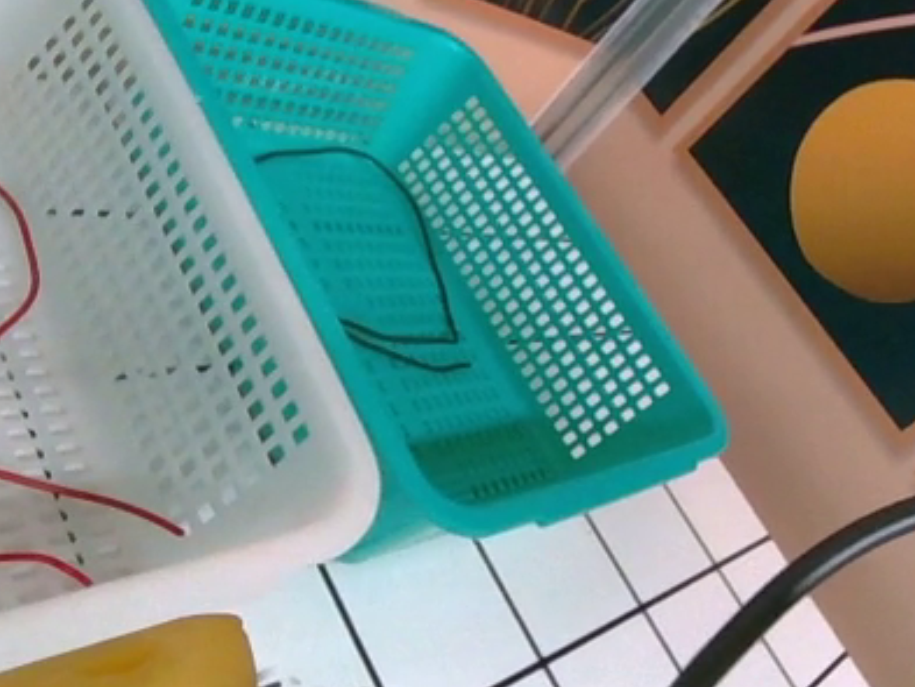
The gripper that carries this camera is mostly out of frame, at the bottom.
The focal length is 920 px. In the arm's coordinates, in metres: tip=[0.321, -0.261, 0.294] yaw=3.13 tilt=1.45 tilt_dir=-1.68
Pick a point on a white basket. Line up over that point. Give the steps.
White basket: pixel (166, 380)
Where the gripper would land: below the picture
Error right in the picture ≈ -0.034 m
Error up in the picture ≈ 0.241 m
Picture right, in the arm's axes = (cos(yaw), sin(yaw)) = (cos(3.13), sin(3.13)) = (-1.000, 0.012)
Picture up, in the arm's axes = (-sin(yaw), cos(yaw)) = (-0.012, -1.000)
Move = error right × picture right + error up × picture up = -0.034 × (-1.000, 0.012) + 0.241 × (-0.012, -1.000) = (0.031, -0.241) m
Target = tip + move = (0.321, -0.261) + (0.031, -0.241) = (0.352, -0.502) m
Length of the move = √(0.031² + (-0.241)²) = 0.243 m
Lined up to begin with (within 0.02 m)? 0.243 ≥ 0.02, so no
